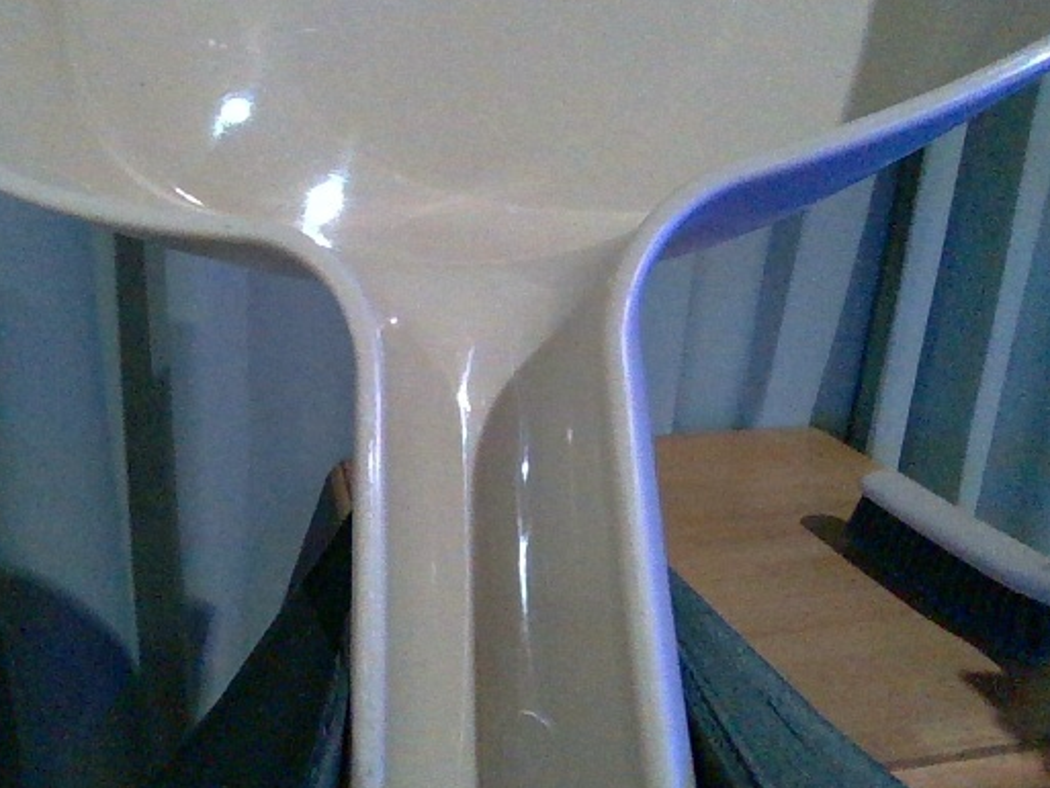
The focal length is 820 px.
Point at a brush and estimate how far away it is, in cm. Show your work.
Position in the image: (952, 565)
Opposite edges: (931, 616), (984, 524)
Apparent size = sqrt((984 - 931)^2 + (616 - 524)^2) = 106 px
Real size ≈ 6.9 cm
Depth = focal length * real size / apparent size = 820 * 6.9 / 106 = 53.4 cm
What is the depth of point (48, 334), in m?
0.58
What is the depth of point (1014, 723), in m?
0.44
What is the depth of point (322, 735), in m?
0.07
